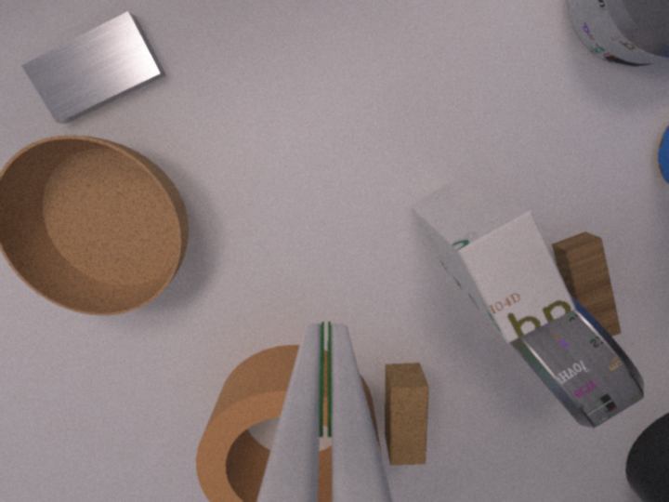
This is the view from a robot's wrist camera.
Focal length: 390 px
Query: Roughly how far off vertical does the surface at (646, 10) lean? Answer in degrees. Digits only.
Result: 90
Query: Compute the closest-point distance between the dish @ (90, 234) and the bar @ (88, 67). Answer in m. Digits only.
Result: 0.014
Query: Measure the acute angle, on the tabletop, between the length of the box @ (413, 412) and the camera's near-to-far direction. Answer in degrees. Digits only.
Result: 1
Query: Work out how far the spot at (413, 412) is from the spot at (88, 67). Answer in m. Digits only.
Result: 0.268
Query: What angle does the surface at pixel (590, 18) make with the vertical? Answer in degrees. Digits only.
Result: 0
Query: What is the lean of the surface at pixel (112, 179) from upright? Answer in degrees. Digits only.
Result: 90
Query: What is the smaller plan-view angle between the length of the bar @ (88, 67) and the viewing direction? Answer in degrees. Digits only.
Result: 70
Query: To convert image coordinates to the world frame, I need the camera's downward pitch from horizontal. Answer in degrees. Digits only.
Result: 73
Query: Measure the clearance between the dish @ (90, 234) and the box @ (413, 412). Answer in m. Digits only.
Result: 0.144
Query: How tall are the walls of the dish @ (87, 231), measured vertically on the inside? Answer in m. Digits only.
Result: 0.027
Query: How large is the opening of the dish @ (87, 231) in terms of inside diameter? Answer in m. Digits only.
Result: 0.092
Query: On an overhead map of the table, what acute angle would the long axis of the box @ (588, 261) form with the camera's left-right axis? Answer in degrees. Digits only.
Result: 68
